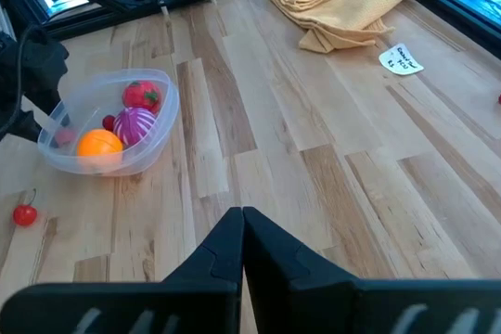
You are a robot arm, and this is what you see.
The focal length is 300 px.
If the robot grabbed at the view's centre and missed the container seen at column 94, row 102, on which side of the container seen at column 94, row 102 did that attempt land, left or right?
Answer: Right
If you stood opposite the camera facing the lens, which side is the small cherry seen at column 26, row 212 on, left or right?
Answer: Right
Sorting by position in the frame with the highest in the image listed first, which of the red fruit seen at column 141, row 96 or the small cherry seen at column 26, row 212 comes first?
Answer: The red fruit
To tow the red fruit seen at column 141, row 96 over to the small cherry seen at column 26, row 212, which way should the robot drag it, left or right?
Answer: Left
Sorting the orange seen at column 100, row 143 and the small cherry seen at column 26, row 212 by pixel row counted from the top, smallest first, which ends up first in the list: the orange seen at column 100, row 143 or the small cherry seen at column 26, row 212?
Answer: The orange
